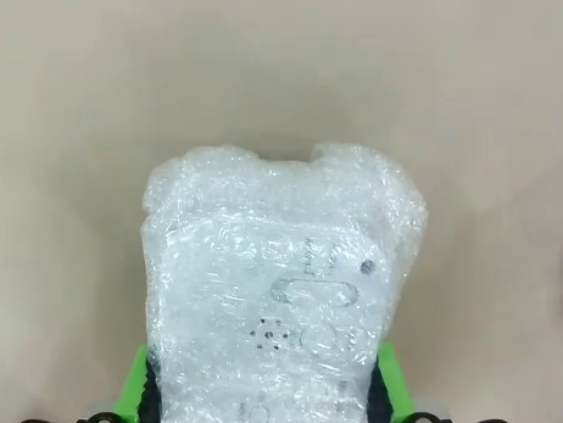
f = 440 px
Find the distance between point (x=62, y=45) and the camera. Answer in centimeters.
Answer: 17.2 centimeters.
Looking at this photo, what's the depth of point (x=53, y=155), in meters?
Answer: 0.182 meters.
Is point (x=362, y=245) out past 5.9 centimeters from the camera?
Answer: Yes.
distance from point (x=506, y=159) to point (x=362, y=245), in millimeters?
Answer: 87 millimeters.
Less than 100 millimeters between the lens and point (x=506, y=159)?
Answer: No.
